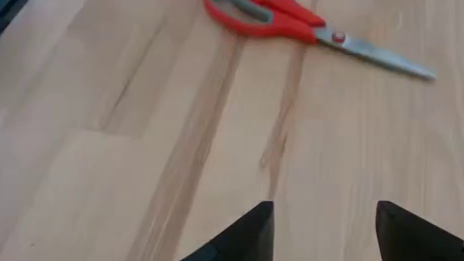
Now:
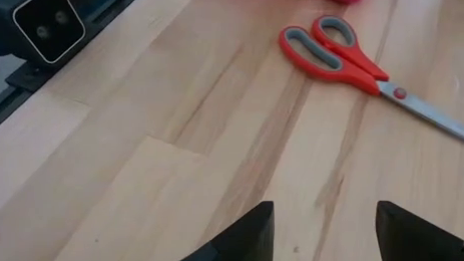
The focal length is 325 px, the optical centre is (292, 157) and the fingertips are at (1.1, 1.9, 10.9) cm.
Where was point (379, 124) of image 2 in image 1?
[320, 72]
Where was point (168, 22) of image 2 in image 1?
[82, 3]
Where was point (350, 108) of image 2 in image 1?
[287, 61]
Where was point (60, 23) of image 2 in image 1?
out of view
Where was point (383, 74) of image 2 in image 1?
[319, 20]
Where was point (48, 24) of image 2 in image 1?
out of view
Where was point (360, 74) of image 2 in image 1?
[294, 24]
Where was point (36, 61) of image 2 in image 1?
out of view
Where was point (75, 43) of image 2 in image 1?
out of view
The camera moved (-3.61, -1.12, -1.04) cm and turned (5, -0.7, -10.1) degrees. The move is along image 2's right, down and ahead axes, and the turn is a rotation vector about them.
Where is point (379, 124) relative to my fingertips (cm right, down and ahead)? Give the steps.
Same point in image 1: (320, 72)
Lens distortion: small
Corrected for the turn = (320, 72) rotated by (-5, 0.7, 10.1) degrees = (335, 108)
Parallax in x = 335 − 379 = -44 px
Pixels from centre = 335 − 292 = 43 px
Depth = (focal length × move right − pixels from centre × move ahead) ÷ parallax = (325 × (-3.61) − 43 × (-1.04)) ÷ (-44) = (-1173.25 − (-44.72)) ÷ (-44) = -1128.53 ÷ (-44) = 25.6 cm
Right of the camera = (x − centre x) × depth ÷ focal length = (379 − 292) × 25.6 ÷ 325 = 6.9 cm
Down from the camera = (y − centre y) × depth ÷ focal length = (124 − 157) × 25.6 ÷ 325 = -2.6 cm
From the fingertips = (right, down, depth) − fingertips = (6.9, -2.6, 25.6) − (1.1, 1.9, 10.9) = (5.8, -4.5, 14.7) cm
Would closing now pinch that exact spot? no
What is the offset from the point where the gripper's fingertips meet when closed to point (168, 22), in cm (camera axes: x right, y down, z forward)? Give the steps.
Same point in image 1: (82, 3)
Lens distortion: small
Corrected for the turn = (82, 3) rotated by (-5, 0.7, 10.1) degrees = (122, 5)
Parallax in x = 122 − 168 = -46 px
Pixels from centre = 122 − 292 = -170 px
Depth = (focal length × move right − pixels from centre × move ahead) ÷ parallax = (325 × (-3.61) − (-170) × (-1.04)) ÷ (-46) = (-1173.25 − 176.8) ÷ (-46) = -1350.05 ÷ (-46) = 29.3 cm
Right of the camera = (x − centre x) × depth ÷ focal length = (168 − 292) × 29.3 ÷ 325 = -11.2 cm
Down from the camera = (y − centre y) × depth ÷ focal length = (22 − 157) × 29.3 ÷ 325 = -12.2 cm
From the fingertips = (right, down, depth) − fingertips = (-11.2, -12.2, 29.3) − (1.1, 1.9, 10.9) = (-12.3, -14.1, 18.4) cm
Would closing now pinch that exact spot? no
